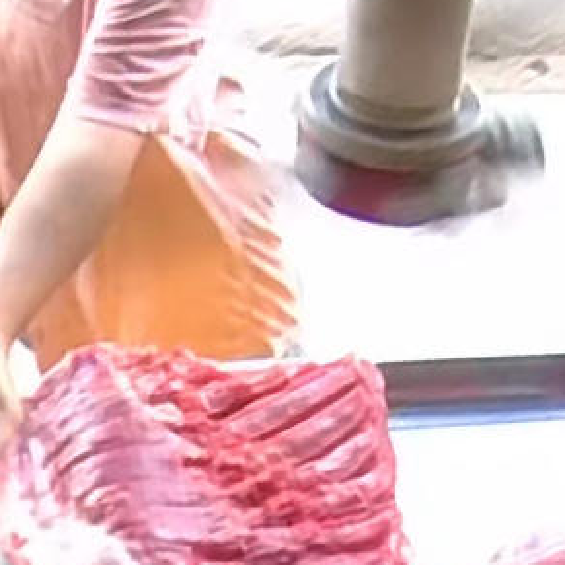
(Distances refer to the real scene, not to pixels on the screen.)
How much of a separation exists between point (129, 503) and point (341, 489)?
160 mm

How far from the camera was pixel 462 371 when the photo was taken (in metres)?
1.098

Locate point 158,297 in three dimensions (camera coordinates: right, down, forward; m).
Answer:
(-0.122, 0.015, 1.143)

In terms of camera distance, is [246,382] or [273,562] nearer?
[273,562]

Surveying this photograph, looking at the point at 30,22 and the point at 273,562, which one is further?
the point at 30,22

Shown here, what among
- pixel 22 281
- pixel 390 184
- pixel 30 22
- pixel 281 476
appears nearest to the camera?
pixel 390 184

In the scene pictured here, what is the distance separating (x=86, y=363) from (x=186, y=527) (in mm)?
174

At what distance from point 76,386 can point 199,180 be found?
1.007ft

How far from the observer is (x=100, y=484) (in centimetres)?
78.5

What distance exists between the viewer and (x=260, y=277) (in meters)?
1.187

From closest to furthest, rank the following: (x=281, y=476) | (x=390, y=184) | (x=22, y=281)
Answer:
(x=390, y=184), (x=22, y=281), (x=281, y=476)

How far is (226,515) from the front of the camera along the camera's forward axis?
78.8 cm

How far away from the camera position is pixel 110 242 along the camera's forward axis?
3.589 feet

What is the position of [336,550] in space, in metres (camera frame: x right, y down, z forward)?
(0.037, 0.183, 0.786)

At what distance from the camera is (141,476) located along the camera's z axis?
777mm

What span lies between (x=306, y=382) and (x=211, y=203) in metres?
0.282

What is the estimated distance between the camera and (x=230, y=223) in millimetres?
1133

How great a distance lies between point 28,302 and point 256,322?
48.8 cm

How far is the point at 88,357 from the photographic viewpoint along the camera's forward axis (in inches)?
34.37

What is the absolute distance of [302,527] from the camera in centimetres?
79.3

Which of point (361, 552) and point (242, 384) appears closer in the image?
point (361, 552)

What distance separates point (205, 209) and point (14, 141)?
0.612 ft

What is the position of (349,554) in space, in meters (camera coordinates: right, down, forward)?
(0.046, 0.184, 0.781)
